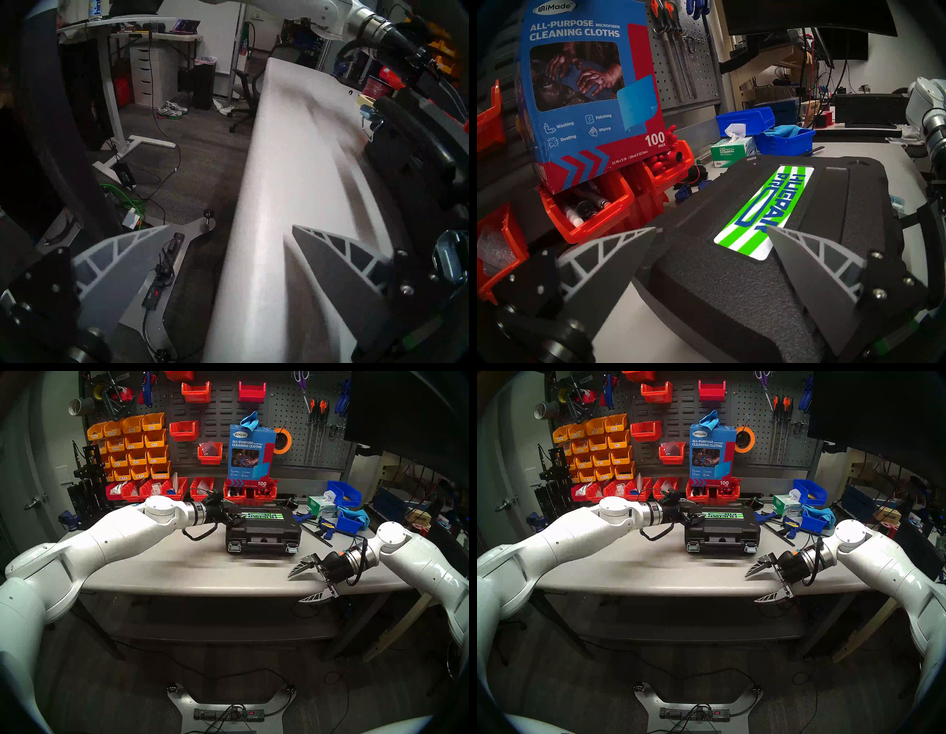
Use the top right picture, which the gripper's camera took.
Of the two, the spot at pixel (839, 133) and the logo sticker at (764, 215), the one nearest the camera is the logo sticker at (764, 215).
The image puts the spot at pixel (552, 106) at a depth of 15.5 centimetres.
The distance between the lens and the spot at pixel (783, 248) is 9.3 centimetres.
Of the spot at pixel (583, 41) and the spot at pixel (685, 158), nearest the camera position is the spot at pixel (583, 41).
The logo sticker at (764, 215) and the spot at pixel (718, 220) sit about 3.9 centimetres from each other.
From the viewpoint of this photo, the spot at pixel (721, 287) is 9.5 centimetres away.
